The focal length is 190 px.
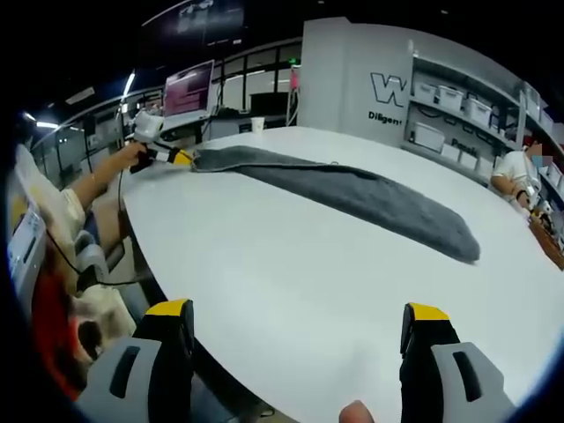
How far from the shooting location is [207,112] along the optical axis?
596mm

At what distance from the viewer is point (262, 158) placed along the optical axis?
0.492 metres

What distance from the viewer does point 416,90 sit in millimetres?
1391

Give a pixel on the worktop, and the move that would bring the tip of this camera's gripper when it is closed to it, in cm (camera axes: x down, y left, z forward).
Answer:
[291,291], offset (1.6, 1.3, 4.7)

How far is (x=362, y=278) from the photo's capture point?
18.8 centimetres

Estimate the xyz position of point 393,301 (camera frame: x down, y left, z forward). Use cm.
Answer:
(8.6, -10.5, 16.1)

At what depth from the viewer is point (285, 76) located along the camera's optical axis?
3084mm

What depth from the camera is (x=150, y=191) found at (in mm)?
340

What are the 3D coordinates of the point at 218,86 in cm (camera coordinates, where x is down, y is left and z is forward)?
(-385.4, 216.5, 410.2)

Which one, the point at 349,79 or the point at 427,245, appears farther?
the point at 349,79

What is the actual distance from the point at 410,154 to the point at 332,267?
0.979 metres

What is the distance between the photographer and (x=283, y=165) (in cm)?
41.4

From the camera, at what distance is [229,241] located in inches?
9.03

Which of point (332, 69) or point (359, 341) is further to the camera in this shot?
point (332, 69)

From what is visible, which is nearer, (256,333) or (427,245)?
(256,333)

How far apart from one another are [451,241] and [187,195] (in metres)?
0.490

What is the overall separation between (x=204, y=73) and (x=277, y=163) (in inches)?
21.96

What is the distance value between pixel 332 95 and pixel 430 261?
287.1cm
